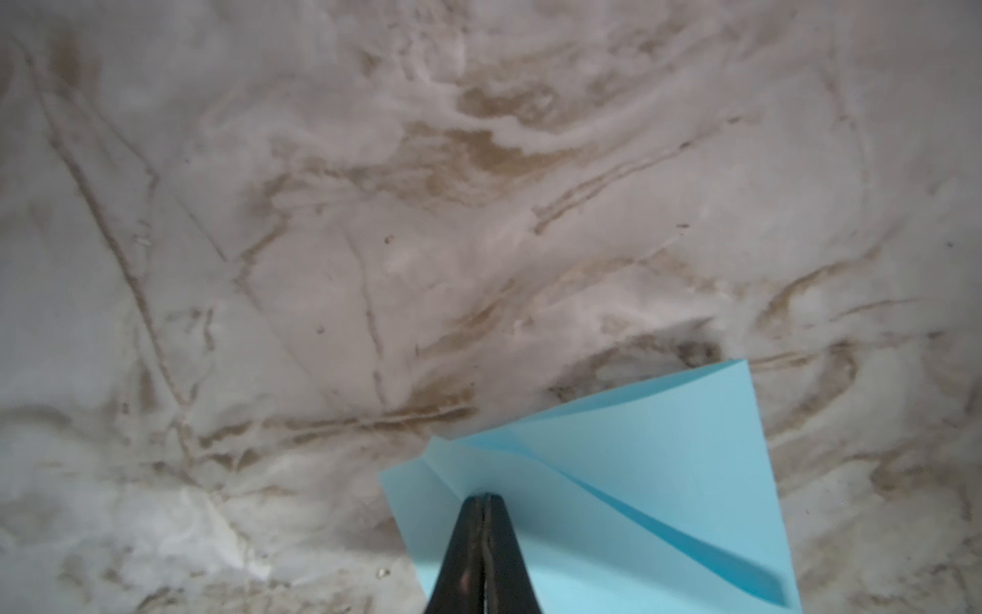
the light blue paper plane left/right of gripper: right
